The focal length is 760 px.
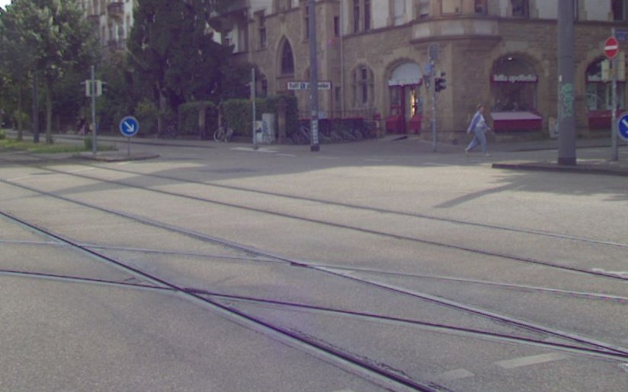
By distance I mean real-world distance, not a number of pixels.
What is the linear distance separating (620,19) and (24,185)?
3293 centimetres

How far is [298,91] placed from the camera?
36.1 metres

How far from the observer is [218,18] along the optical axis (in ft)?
178

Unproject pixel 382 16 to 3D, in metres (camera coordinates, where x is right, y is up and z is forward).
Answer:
(3.40, 8.63, 37.06)

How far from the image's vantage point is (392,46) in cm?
3653

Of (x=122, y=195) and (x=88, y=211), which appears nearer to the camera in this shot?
(x=88, y=211)

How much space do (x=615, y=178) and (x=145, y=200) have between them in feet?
35.3

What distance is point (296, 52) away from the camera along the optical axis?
42619mm

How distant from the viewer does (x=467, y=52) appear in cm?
3331

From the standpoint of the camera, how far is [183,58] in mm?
46455

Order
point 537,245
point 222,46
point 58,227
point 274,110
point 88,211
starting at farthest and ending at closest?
point 222,46
point 274,110
point 88,211
point 58,227
point 537,245

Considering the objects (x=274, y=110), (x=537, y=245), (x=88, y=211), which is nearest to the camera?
(x=537, y=245)

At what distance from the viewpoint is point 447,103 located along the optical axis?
33.5m

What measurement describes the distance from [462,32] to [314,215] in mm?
23831

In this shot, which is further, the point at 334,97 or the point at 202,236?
the point at 334,97

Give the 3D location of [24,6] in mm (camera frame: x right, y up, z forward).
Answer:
(-14812, 9422, 37609)

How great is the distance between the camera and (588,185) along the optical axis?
51.0 feet

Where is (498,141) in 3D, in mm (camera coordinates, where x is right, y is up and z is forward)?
(8264, 2401, 34450)

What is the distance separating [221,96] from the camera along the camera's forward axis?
156ft

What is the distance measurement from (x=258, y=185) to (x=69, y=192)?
3896 mm

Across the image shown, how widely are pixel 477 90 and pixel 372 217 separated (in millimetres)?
24407

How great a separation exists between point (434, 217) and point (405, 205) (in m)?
1.25

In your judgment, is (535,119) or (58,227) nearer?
(58,227)
